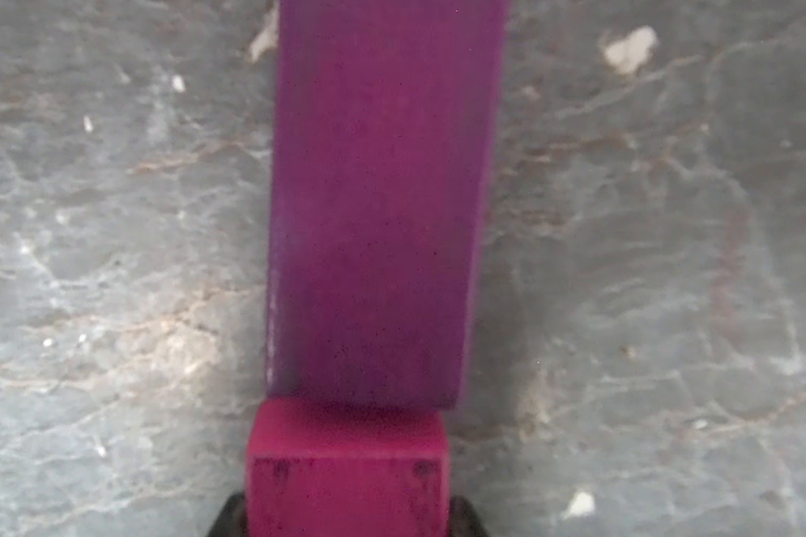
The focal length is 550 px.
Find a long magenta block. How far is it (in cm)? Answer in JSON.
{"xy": [345, 470], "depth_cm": 7.9}
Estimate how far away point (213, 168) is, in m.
0.09
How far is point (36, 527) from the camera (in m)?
0.10
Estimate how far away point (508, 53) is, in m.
0.08
